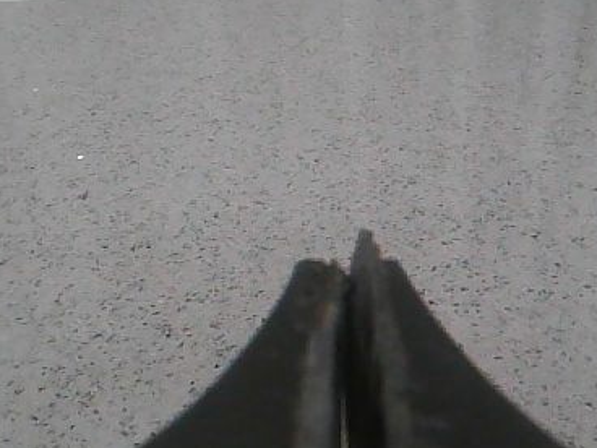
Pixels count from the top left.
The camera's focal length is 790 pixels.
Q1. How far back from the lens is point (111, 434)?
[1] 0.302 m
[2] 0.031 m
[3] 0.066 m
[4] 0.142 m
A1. [1]

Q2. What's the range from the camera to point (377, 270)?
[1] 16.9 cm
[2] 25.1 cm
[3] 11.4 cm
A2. [3]

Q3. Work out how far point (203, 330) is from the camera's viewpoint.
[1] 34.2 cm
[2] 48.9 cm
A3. [1]

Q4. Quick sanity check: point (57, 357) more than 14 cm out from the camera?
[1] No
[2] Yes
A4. [2]

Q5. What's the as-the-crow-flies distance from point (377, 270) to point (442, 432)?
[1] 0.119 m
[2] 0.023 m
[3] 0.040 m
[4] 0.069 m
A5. [3]

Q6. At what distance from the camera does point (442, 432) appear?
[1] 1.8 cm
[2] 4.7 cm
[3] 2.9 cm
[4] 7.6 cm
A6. [4]

